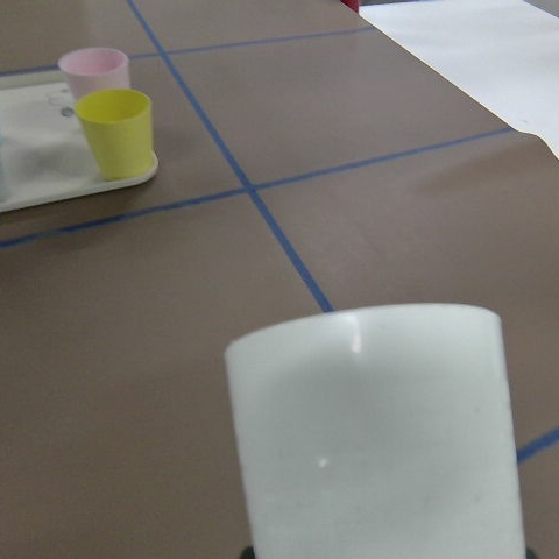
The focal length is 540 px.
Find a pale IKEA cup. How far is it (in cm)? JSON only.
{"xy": [372, 412], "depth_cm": 11.7}
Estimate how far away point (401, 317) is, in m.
0.12
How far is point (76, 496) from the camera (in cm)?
35.2
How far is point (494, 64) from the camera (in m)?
1.09
